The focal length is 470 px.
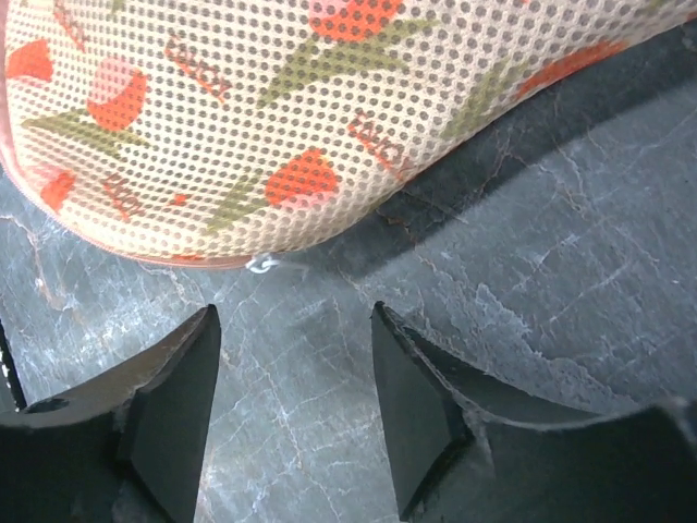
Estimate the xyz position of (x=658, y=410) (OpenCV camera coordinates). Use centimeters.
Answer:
(2.4, 1.1, 3.9)

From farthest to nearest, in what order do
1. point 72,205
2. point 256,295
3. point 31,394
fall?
point 31,394, point 256,295, point 72,205

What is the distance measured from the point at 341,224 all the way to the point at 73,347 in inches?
6.95

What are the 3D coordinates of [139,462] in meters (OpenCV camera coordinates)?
(-0.034, 0.032, 0.072)

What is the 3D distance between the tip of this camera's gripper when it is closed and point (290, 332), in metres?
0.03

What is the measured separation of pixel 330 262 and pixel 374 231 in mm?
20

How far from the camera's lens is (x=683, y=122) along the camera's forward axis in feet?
0.44

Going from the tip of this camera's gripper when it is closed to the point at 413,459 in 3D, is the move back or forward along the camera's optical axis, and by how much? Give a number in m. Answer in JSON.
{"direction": "back", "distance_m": 0.048}

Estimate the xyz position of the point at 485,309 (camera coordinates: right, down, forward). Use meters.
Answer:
(0.043, 0.015, 0.155)

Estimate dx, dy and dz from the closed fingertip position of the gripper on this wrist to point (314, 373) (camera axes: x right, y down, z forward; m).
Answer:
(0.004, 0.025, 0.029)

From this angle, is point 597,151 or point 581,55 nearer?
point 581,55

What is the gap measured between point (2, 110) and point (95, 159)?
5.0 cm

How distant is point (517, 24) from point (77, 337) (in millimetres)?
231

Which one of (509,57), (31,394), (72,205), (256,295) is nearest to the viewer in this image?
(509,57)

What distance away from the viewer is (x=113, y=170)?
14.0 cm

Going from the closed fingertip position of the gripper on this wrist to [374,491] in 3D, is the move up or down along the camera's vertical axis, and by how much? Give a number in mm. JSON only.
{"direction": "down", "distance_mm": 65}

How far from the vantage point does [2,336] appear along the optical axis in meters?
0.25

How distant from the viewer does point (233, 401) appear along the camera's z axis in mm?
192

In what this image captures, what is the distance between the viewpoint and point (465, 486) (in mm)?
70

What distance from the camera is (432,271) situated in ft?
0.53

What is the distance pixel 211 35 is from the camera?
0.413ft

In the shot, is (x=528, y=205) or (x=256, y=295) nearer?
(x=528, y=205)

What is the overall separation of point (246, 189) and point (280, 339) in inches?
2.83

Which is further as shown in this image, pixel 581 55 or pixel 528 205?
pixel 528 205

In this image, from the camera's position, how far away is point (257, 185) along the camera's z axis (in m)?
0.13

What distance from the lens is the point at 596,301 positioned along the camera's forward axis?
144 millimetres

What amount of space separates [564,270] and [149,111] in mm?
134
